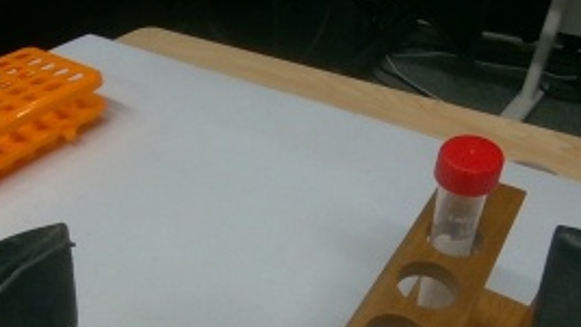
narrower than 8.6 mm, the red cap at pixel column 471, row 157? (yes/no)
no

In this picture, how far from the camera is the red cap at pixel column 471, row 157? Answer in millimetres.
157 mm

